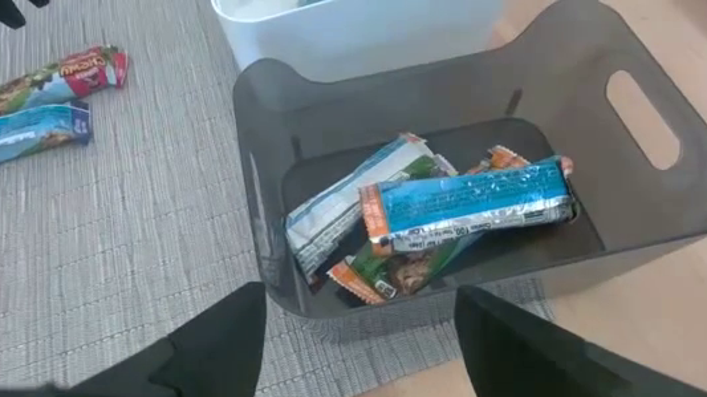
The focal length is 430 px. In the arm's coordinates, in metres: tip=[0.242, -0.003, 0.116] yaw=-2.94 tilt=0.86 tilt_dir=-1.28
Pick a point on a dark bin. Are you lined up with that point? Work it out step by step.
Dark bin: pixel (641, 174)
Where the gripper would land if it went straight down: (365, 392)
Error right in the picture ≈ 0.142 m
Error up in the picture ≈ 0.095 m
Picture right, in the arm's axes = (cos(yaw), sin(yaw)) = (cos(-2.94), sin(-2.94)) = (-0.980, -0.200)
Picture up, in the arm's axes = (-sin(yaw), cos(yaw)) = (0.200, -0.980)
Move = error right × picture right + error up × picture up = 0.142 × (-0.980, -0.200) + 0.095 × (0.200, -0.980) = (-0.120, -0.121) m
Target = tip + move = (0.242, -0.003) + (-0.120, -0.121) = (0.122, -0.124) m
Distance to move = √((-0.120)² + (-0.121)²) = 0.170 m
Lined up (within 0.02 m)? 0.170 ≥ 0.02, so no
